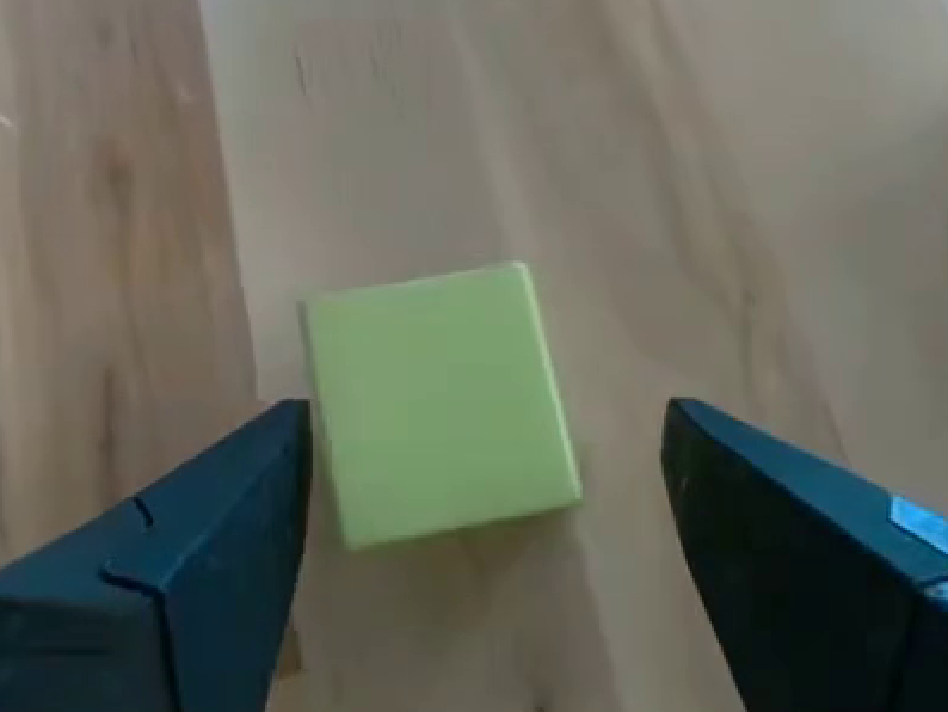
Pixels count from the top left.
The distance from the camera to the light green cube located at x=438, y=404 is 3.7 inches.
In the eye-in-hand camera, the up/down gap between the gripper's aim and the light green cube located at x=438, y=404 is 0.4 inches up.
